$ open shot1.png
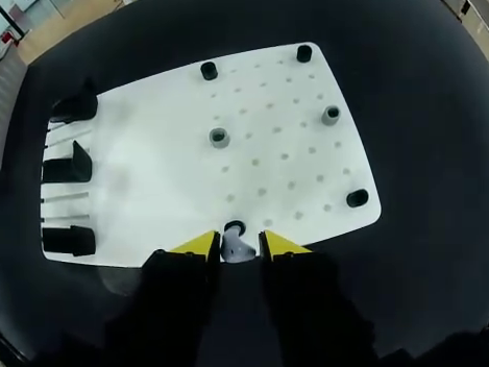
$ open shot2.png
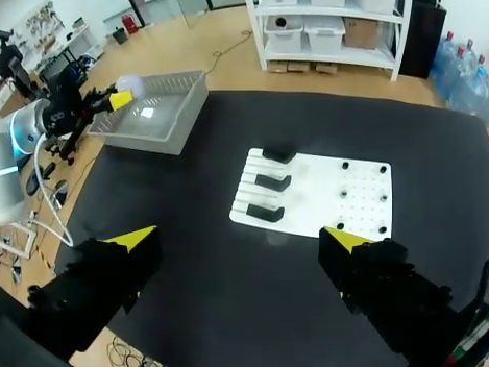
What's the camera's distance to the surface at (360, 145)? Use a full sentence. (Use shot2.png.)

The camera is separated from the surface at (360, 145) by 41.0cm.

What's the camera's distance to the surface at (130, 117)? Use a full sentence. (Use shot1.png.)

The depth of the surface at (130, 117) is 16.2cm.

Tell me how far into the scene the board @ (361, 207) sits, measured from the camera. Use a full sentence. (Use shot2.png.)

Relative to the camera, the board @ (361, 207) sits at a depth of 35.4cm.

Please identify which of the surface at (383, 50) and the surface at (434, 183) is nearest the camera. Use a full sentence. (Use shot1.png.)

Of the two, the surface at (383, 50) and the surface at (434, 183), the one nearest the camera is the surface at (434, 183).

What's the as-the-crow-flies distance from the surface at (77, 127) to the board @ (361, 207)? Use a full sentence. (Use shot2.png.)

Measured in 3D, the distance from the surface at (77, 127) to the board @ (361, 207) is 51.8cm.

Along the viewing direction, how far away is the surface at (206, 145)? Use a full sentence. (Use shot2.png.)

Looking through the camera, the surface at (206, 145) is about 50.2cm away.

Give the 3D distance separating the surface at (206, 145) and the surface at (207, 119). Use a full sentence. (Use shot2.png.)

Between the surface at (206, 145) and the surface at (207, 119), the distance is 8.4cm.

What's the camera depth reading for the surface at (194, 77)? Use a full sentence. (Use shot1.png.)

The surface at (194, 77) appears at a camera distance of 16.3cm.

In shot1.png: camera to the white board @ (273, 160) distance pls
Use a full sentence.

The white board @ (273, 160) lies at roughly 14.5cm from the camera.

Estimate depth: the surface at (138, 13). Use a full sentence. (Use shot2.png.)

The surface at (138, 13) lies at roughly 289.0cm from the camera.

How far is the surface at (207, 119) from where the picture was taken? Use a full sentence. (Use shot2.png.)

The camera's distance to the surface at (207, 119) comes out to 54.0cm.

